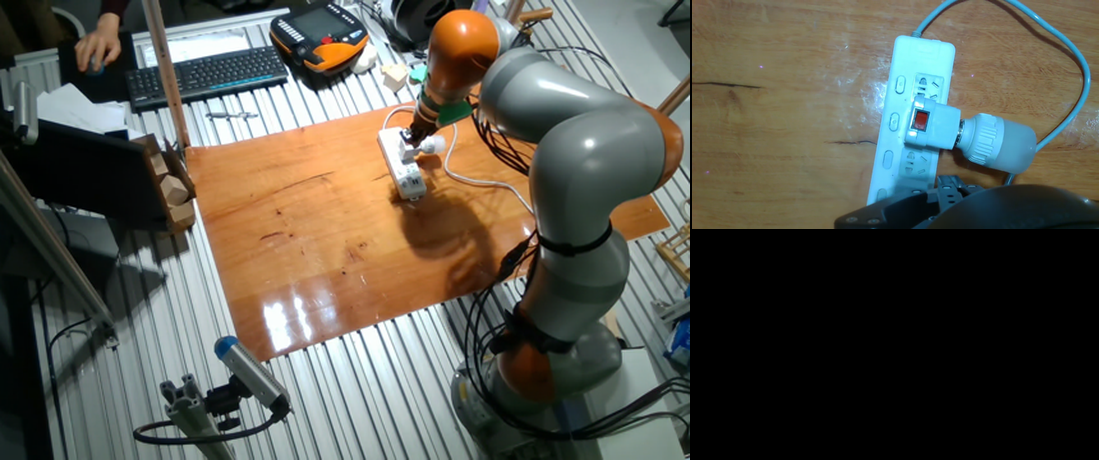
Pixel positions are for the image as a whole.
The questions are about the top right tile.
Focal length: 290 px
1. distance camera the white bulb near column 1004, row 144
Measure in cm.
The depth is 25.4 centimetres.
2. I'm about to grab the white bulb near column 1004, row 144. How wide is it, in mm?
45 millimetres or so.
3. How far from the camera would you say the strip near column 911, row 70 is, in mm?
That's 322 millimetres.
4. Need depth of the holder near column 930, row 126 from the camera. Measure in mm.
Its depth is about 255 millimetres.
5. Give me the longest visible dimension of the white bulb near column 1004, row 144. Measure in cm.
It's about 6.9 centimetres long.
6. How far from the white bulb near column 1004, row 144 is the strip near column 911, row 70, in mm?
Looks like 130 millimetres.
